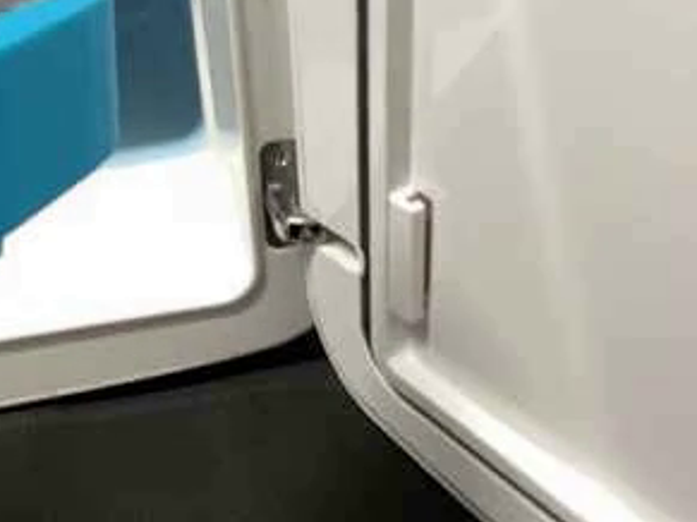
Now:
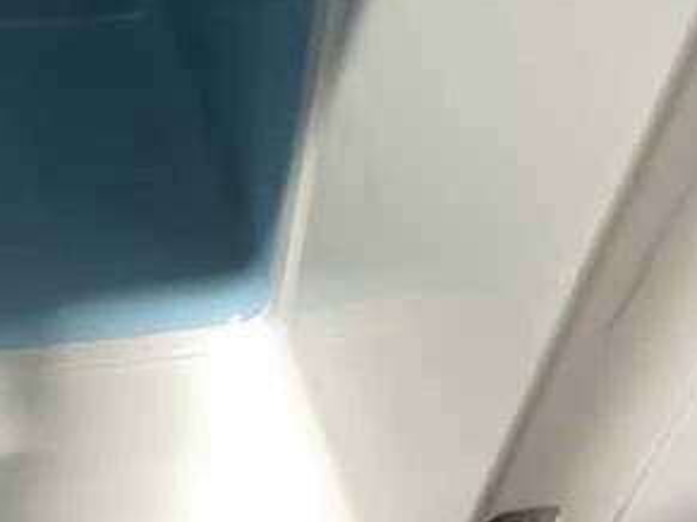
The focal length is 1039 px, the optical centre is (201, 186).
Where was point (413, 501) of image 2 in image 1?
[240, 168]
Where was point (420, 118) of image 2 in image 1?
out of view
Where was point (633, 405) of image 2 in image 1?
[288, 45]
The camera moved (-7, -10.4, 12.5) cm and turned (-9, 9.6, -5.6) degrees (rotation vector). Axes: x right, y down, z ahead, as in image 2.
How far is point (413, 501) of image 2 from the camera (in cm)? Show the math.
In image 1: (240, 168)
Lens distortion: small
With the camera's turn undone = (240, 168) rotated by (9, -9.6, 5.6) degrees = (74, -3)
Disparity in y = -3 - 501 = -504 px
Pixels from centre = -3 - 186 = -189 px
Depth = (focal length * move down - pixels from centre * move ahead) / disparity = (1039 * (-10.4) - (-189) * 12.5) / (-504) = (-10805.6 - (-2362.5)) / (-504) = -8443.1 / (-504) = 16.8 cm
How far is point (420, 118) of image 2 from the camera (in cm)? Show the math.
In image 1: out of view, so can't triangulate
Estimated depth ≈ 15.2 cm
